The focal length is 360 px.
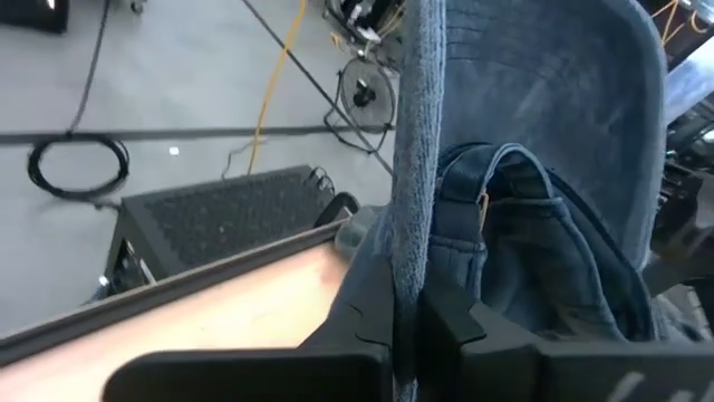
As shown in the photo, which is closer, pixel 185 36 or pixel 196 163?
pixel 196 163

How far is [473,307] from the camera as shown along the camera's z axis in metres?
0.071

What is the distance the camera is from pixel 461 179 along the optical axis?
0.394 ft

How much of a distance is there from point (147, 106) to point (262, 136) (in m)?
0.642

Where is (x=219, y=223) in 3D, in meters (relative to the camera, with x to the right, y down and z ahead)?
(-0.339, 0.046, 0.869)

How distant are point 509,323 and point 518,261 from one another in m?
0.097

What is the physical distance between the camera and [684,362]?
1.36 inches

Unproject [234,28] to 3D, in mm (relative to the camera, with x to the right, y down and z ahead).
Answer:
(-1048, -1475, 3009)

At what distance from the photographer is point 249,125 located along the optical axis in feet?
7.339

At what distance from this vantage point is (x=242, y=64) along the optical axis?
269.9 cm

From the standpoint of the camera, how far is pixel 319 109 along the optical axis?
289.7 centimetres

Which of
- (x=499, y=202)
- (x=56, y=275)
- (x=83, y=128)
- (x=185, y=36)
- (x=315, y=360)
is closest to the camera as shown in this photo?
(x=315, y=360)

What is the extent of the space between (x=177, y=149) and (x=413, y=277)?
1965mm

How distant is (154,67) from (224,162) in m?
0.780

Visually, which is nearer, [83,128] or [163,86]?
[83,128]

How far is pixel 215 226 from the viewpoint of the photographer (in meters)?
0.857

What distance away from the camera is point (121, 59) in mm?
1977

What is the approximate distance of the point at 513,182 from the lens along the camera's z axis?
0.476ft

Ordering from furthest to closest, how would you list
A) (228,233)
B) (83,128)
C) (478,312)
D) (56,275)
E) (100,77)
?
(100,77) → (83,128) → (56,275) → (228,233) → (478,312)

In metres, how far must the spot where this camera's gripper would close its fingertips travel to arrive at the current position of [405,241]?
0.028

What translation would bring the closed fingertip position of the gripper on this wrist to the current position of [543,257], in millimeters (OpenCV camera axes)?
(66, 3, 38)

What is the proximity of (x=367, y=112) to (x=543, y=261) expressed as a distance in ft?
8.829

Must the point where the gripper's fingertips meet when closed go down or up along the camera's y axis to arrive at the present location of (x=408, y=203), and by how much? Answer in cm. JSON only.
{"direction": "up", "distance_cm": 1.9}

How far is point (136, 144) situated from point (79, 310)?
5.174 feet

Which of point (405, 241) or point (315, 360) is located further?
point (405, 241)

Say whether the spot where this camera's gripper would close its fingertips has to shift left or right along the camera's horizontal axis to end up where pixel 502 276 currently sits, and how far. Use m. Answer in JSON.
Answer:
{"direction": "right", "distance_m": 0.050}

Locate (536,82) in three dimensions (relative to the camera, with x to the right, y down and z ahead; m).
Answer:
(0.074, -0.051, 0.150)
